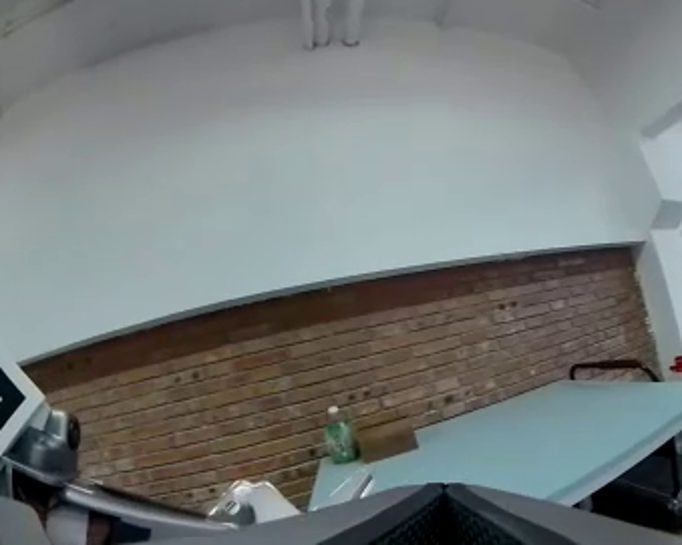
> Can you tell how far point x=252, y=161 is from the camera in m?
1.33m
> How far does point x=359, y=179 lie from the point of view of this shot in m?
1.30m
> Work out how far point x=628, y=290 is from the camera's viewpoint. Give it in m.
1.30m
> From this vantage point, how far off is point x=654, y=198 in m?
1.18m
